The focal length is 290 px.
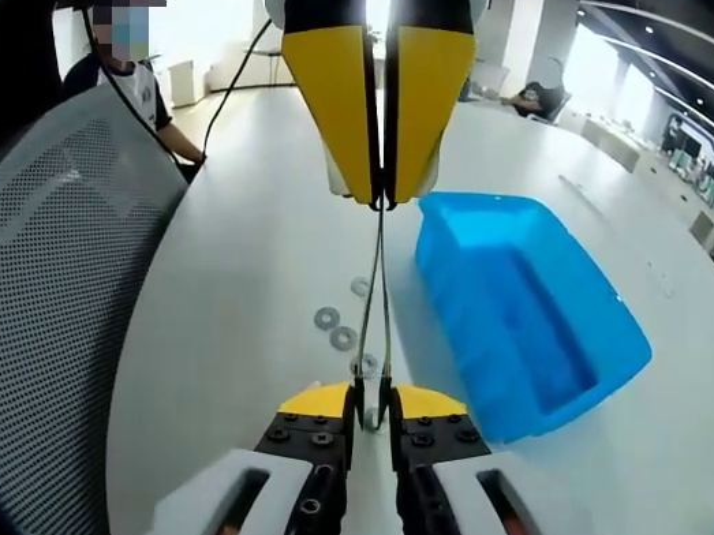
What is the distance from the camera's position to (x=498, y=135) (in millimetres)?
516

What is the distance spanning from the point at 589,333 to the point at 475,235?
0.123m

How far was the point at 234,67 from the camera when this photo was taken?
314.6 cm

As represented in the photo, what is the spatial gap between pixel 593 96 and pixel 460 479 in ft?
14.523

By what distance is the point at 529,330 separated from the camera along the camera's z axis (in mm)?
176

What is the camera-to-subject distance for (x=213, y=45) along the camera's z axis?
2812 millimetres

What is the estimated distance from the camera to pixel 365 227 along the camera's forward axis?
0.245 meters

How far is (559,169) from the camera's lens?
17.01 inches

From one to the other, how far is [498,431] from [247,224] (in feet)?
0.774

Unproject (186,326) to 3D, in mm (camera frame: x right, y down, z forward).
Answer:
(-111, 39, 161)

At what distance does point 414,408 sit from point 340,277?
0.128 m

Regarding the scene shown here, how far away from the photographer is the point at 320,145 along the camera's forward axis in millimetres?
367

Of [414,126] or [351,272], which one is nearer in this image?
[414,126]

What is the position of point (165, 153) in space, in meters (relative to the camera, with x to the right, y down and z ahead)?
(-0.213, -0.122, 0.249)

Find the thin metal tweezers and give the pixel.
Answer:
(370, 292)

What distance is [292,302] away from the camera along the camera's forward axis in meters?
0.184

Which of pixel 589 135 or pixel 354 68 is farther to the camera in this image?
pixel 589 135
